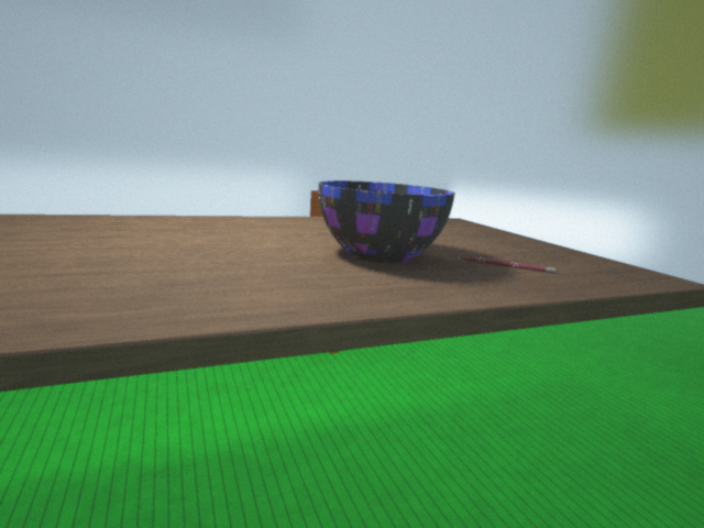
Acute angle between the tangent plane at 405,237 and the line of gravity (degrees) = 28 deg
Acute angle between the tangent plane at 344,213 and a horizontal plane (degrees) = 76 deg
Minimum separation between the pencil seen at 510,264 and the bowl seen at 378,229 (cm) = 5.1 cm
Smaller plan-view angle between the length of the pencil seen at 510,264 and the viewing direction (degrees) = 71 deg
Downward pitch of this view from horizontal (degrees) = 15 deg
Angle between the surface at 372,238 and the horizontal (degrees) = 60 deg
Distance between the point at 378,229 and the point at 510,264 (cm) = 22.8 cm
